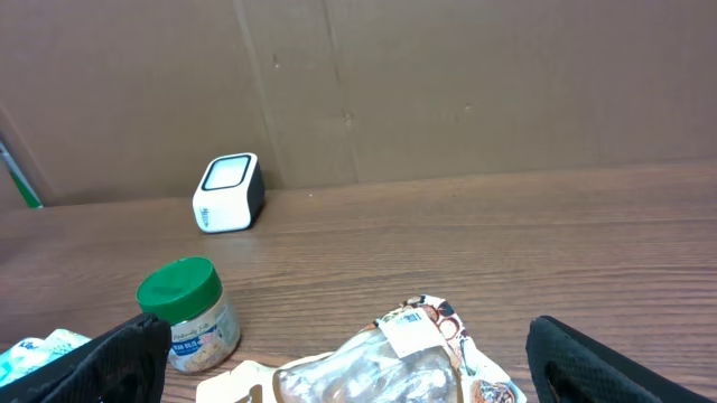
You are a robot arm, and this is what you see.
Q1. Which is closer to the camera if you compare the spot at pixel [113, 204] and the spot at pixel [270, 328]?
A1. spot at pixel [270, 328]

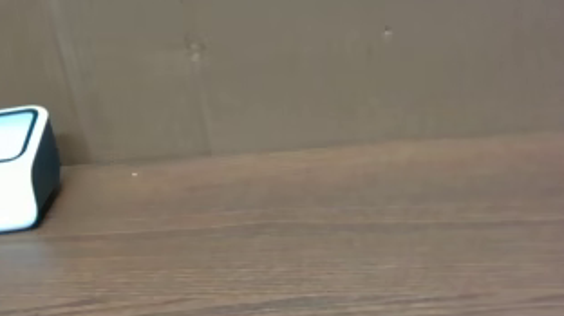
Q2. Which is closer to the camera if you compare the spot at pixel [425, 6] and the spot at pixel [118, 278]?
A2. spot at pixel [118, 278]

